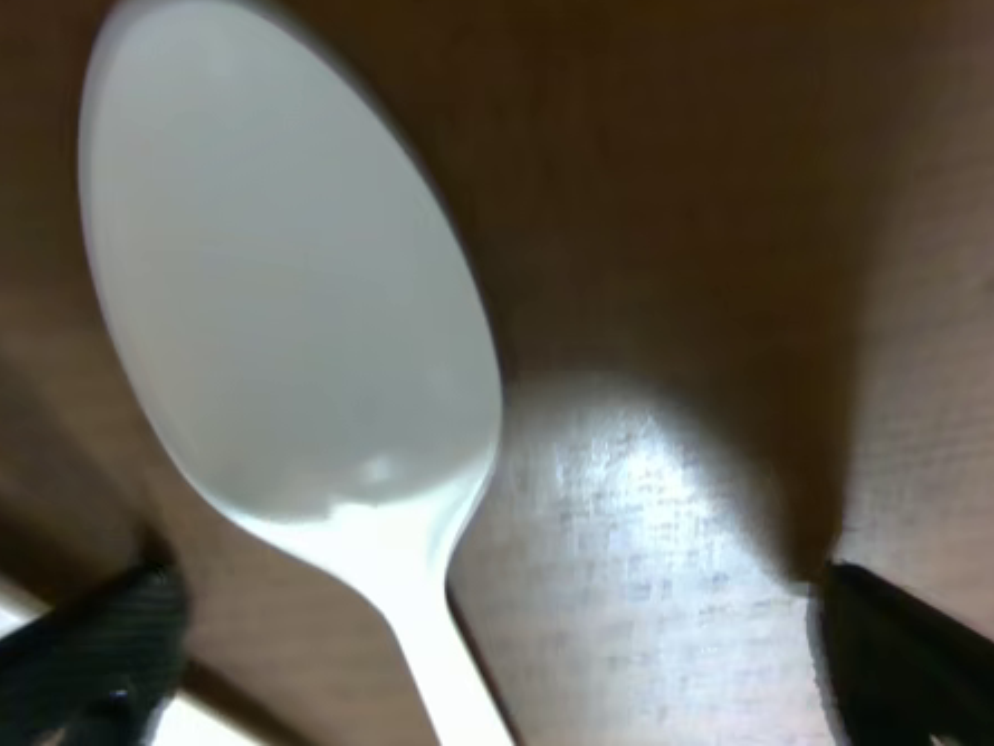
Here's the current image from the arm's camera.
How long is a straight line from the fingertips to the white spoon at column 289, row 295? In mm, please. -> roughly 49 millimetres
